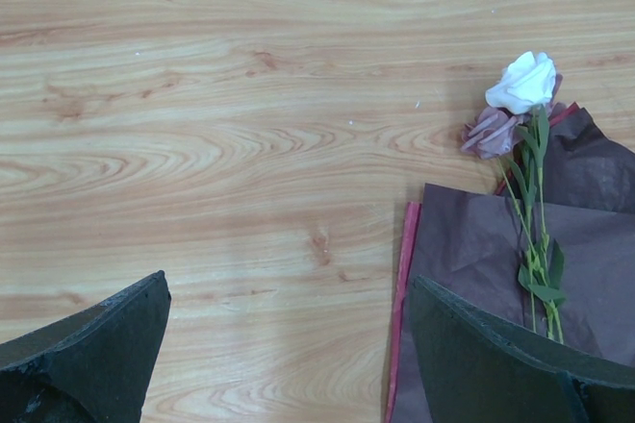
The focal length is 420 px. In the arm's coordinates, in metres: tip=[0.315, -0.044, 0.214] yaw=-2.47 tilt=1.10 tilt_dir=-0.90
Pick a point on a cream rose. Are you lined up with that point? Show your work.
Cream rose: pixel (523, 90)
Going straight down, the gripper lands at: (290, 306)
Offset right in the image ≈ 0.177 m
Offset up in the image ≈ 0.161 m
Image right, in the arm's axes = (cos(yaw), sin(yaw)) = (cos(-2.47), sin(-2.47)) = (-0.783, -0.622)
Image up, in the arm's axes = (-sin(yaw), cos(yaw)) = (0.622, -0.783)
Move = offset right · image right + offset up · image up = 0.177 · (-0.783, -0.622) + 0.161 · (0.622, -0.783) = (-0.038, -0.236) m
New position = tip + move = (0.315, -0.044) + (-0.038, -0.236) = (0.277, -0.280) m
Length of the move = √((-0.038)² + (-0.236)²) = 0.239 m
Lined up (within 0.02 m)? 0.239 ≥ 0.02, so no
